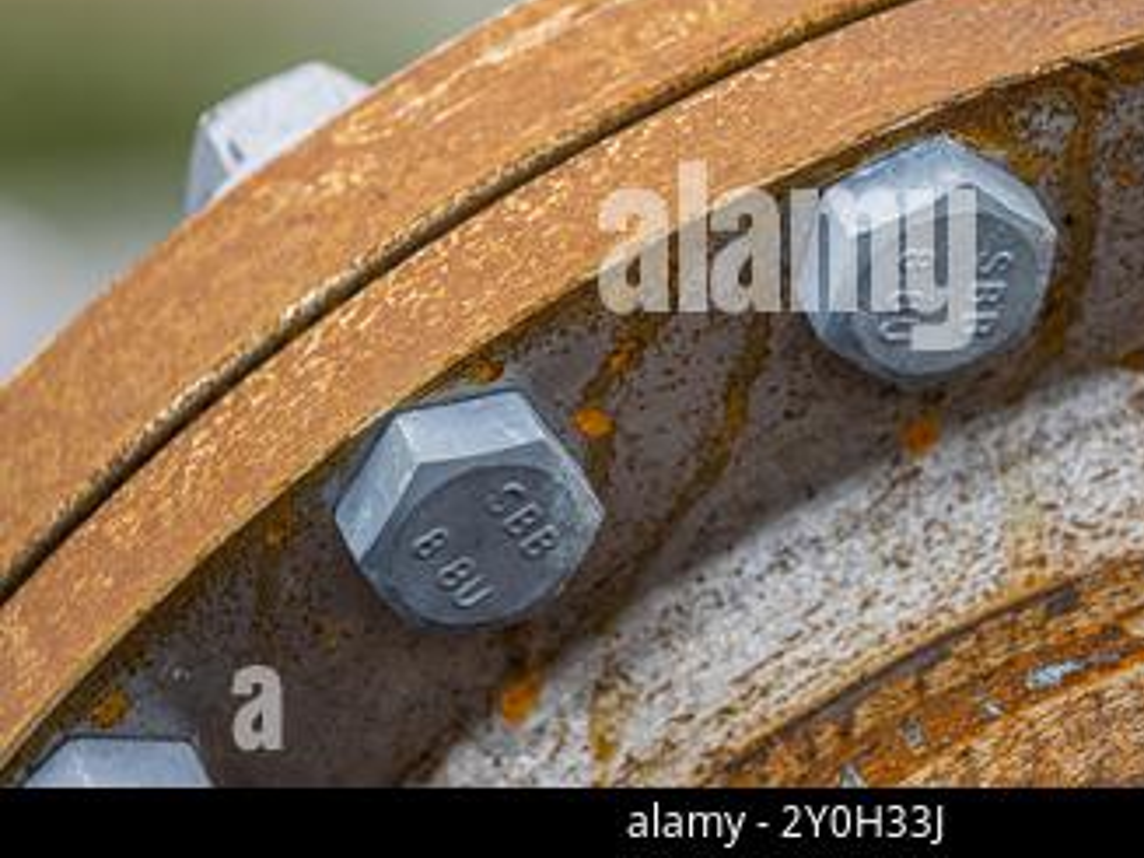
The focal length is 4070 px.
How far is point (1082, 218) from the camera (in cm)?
52.7
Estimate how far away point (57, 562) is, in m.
0.52
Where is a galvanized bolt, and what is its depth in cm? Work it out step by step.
Location: (470, 513)
Edge pixels: (341, 530), (592, 495)
Size in the image = √((592 - 341)² + (530 - 495)²) = 253 px
True size ≈ 3.2 cm
Distance = focal length × true size / size in the image = 4070 × 3.2 / 253 = 51.5 cm
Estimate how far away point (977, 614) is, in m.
0.55
